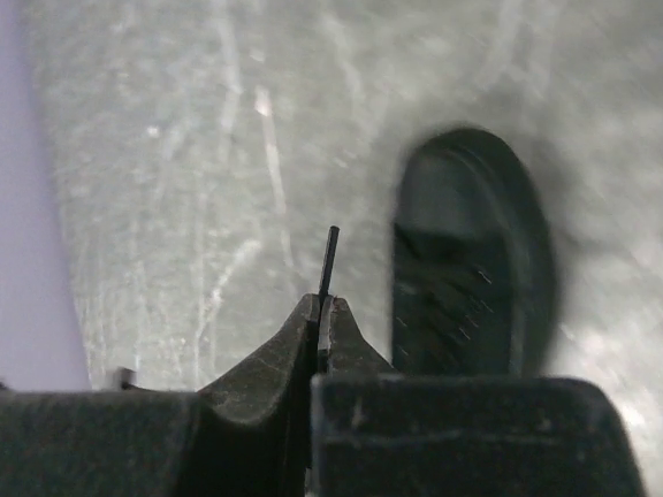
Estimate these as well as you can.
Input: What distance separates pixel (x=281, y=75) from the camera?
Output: 14.6 in
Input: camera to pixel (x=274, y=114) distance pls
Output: 15.1 in
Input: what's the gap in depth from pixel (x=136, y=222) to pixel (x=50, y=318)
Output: 6.8 in
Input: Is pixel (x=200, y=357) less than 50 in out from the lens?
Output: yes
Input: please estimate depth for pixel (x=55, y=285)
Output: 29.6 in
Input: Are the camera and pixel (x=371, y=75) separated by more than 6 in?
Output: yes
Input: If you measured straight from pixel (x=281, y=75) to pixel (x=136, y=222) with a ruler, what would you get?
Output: 11.4 in
